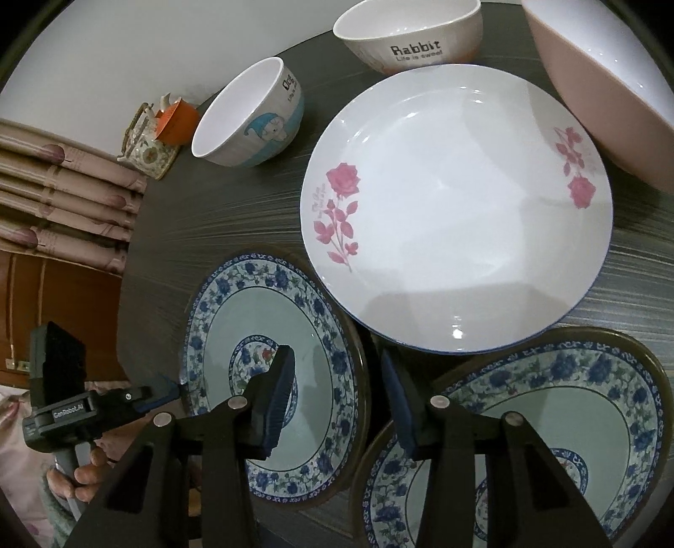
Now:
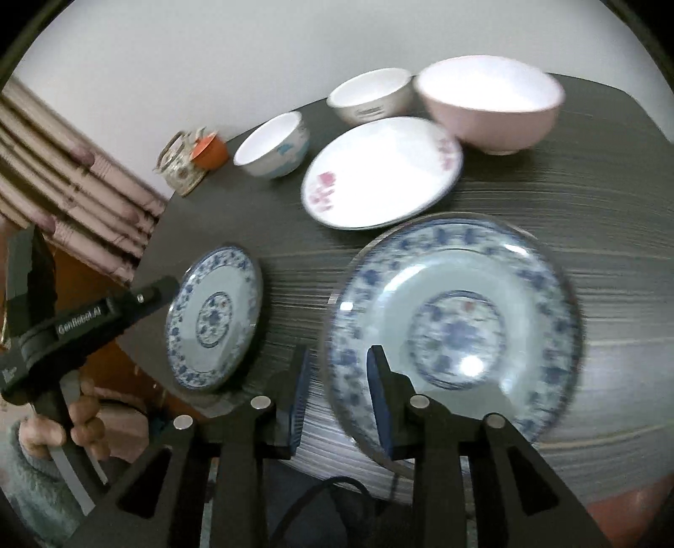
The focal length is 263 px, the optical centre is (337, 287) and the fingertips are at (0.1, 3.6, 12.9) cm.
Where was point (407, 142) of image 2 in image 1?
[493, 116]
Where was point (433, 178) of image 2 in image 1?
[554, 214]
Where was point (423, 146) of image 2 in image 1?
[527, 133]
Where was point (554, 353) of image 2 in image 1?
out of view
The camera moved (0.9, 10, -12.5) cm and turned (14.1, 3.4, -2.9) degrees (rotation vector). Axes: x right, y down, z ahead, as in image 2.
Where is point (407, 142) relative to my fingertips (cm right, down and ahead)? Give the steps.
Same point in image 1: (493, 116)
Lens distortion: large, but it has little effect on this depth
Corrected for the turn = (493, 116) rotated by (-14.1, -3.4, 2.9) degrees = (463, 207)
Parallax in y = 207 - 142 = 65 px
Pixels from centre = 207 - 287 = -80 px
Depth = (focal length * move down - pixels from centre * move ahead) / parallax = (263 * 10 - (-80) * (-12.5)) / 65 = (2630 - 1000) / 65 = 1630 / 65 = 25.1 cm
Right of the camera ~ 7.8 cm
Down from the camera ~ -16.1 cm
Offset = (right, down, depth) - fingertips = (7.8, -16.1, 25.1) - (0.1, 3.6, 12.9) = (7.7, -19.7, 12.2) cm
If I closed now, would that point be between the fingertips? no
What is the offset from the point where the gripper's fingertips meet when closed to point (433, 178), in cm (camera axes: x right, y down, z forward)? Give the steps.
Same point in image 1: (554, 214)
Lens distortion: large, but it has little effect on this depth
Corrected for the turn = (554, 214) rotated by (-14.1, -3.4, 2.9) degrees = (525, 292)
Parallax in y = 292 - 178 = 114 px
Pixels from centre = 292 - 287 = 5 px
Depth = (focal length * move down - pixels from centre * move ahead) / parallax = (263 * 10 - 5 * (-12.5)) / 114 = (2630 - (-62.5)) / 114 = 2692.5 / 114 = 23.6 cm
Right of the camera ~ 9.7 cm
Down from the camera ~ -11.0 cm
Offset = (right, down, depth) - fingertips = (9.7, -11.0, 23.6) - (0.1, 3.6, 12.9) = (9.6, -14.6, 10.7) cm
If I closed now, would that point be between the fingertips? no
